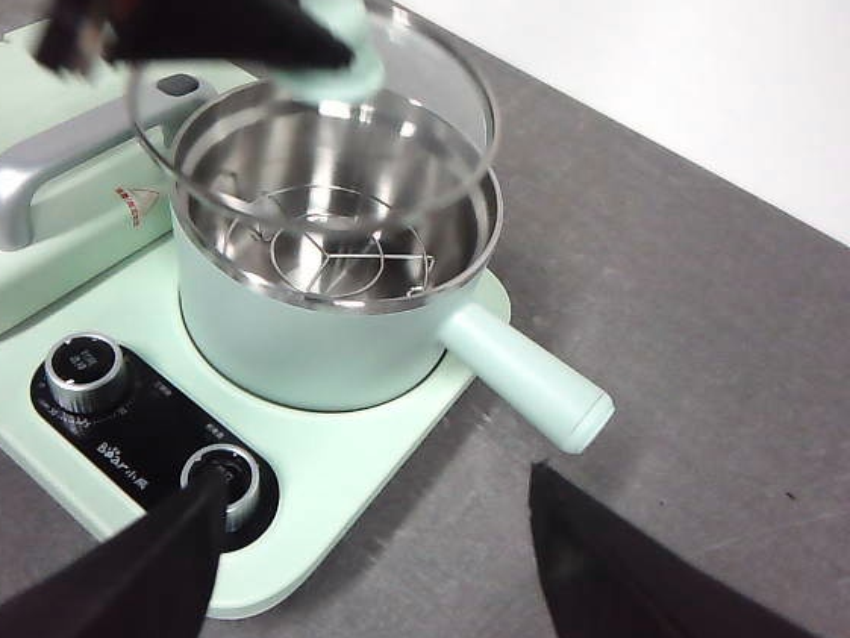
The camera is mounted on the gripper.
lateral correction for the pot handle at (565, 406): Right.
forward gap from the gripper tips along the tool axis to the pot handle at (565, 406): 15 centimetres.
